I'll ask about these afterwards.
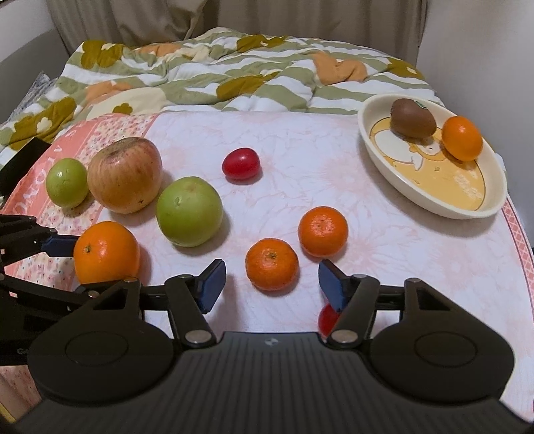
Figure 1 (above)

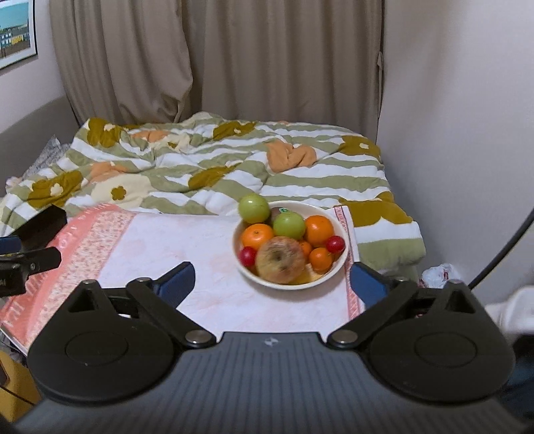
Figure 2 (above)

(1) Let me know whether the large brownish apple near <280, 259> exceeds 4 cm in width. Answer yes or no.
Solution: Yes
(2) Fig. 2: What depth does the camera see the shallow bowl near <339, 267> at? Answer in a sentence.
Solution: The camera's distance to the shallow bowl near <339, 267> comes out to 36.5 cm.
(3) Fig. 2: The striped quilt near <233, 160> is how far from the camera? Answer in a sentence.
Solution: The distance from the camera to the striped quilt near <233, 160> is 103.2 cm.
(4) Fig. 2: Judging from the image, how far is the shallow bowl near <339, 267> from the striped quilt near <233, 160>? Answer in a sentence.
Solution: The real-world distance between the shallow bowl near <339, 267> and the striped quilt near <233, 160> is approximately 76.9 cm.
